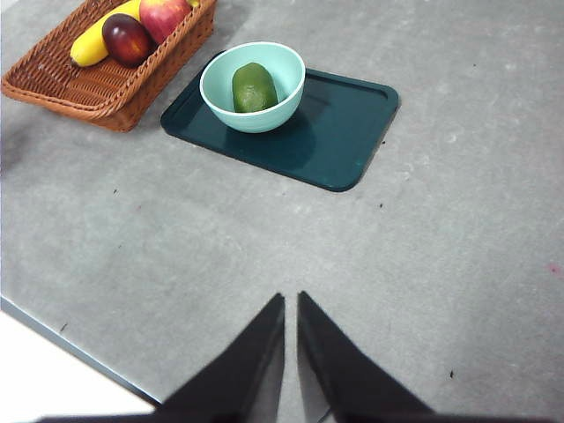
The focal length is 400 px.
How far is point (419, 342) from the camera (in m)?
0.331
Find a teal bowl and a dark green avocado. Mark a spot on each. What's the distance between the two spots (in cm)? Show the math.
Teal bowl: pixel (265, 119), depth ~ 42.6 cm
Dark green avocado: pixel (254, 86), depth ~ 44.0 cm
Offset across the image ~ 4.1 cm
Depth offset = 44.0 - 42.6 = 1.4 cm
Straight-line distance = sqrt(offset across the image**2 + depth offset**2) = sqrt(4.1**2 + 1.4**2) = 4.3 cm
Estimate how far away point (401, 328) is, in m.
0.339
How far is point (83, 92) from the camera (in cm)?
55.0
